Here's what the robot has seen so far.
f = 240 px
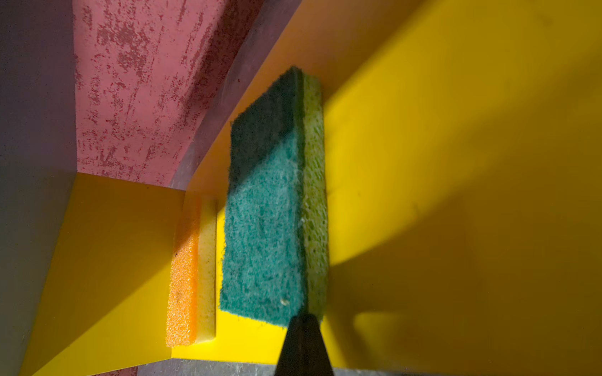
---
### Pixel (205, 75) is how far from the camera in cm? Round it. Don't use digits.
Thirty-six centimetres

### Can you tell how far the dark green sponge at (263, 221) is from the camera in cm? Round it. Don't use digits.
Twelve centimetres

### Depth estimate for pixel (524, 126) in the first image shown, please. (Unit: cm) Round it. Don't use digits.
Six centimetres

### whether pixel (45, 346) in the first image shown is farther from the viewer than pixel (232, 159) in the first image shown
Yes

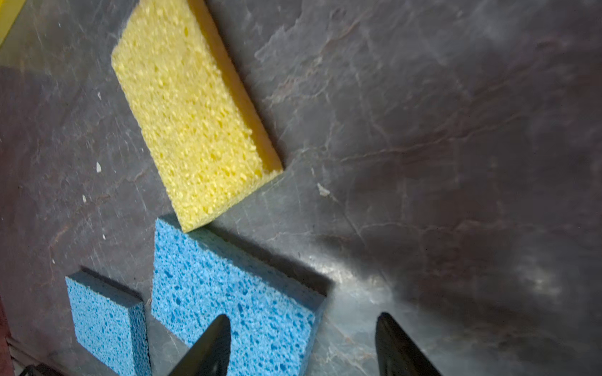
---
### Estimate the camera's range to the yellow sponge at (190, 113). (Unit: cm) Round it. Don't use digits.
Thirteen centimetres

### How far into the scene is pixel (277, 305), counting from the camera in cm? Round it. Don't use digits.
Twelve centimetres

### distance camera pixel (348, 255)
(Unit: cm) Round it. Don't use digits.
Eleven centimetres

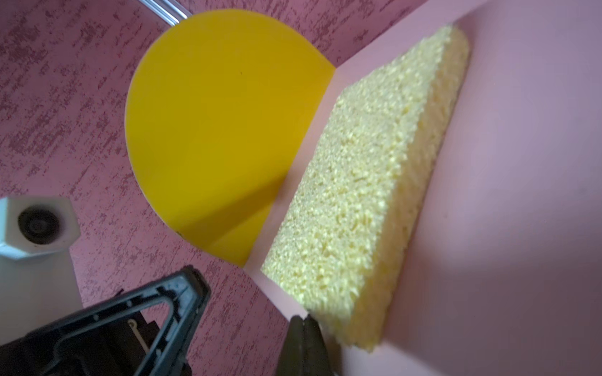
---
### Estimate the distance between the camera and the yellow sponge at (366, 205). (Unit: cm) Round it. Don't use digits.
Nine centimetres

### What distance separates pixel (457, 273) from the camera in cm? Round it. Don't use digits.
Seven centimetres

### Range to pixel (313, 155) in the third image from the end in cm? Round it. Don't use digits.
Eleven centimetres

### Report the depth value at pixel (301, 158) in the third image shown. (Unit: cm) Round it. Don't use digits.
Twenty-one centimetres

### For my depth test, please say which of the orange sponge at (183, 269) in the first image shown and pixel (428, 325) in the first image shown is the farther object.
The orange sponge at (183, 269) in the first image shown

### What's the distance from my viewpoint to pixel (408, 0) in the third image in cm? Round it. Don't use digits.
Twenty-nine centimetres

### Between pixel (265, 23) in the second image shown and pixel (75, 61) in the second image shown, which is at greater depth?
Pixel (75, 61) in the second image shown

